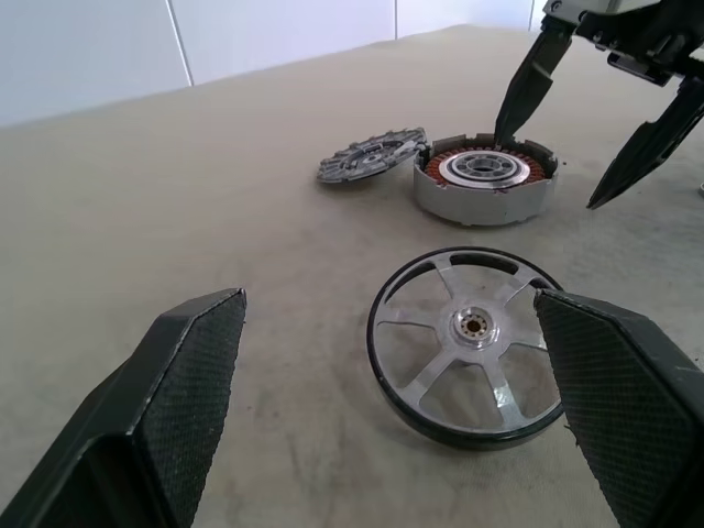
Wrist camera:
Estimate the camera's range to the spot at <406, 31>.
822 millimeters
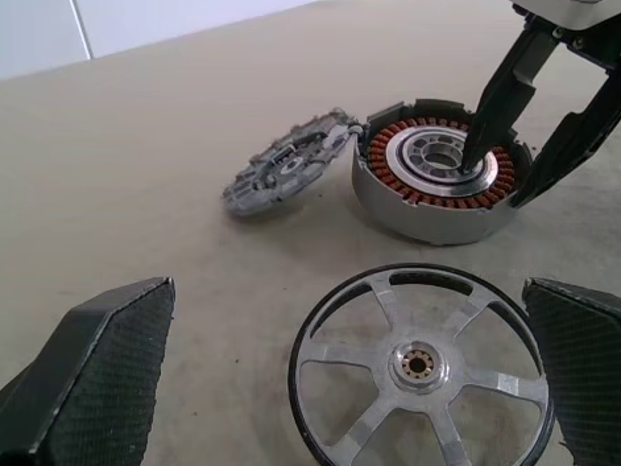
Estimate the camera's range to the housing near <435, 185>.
268 millimeters
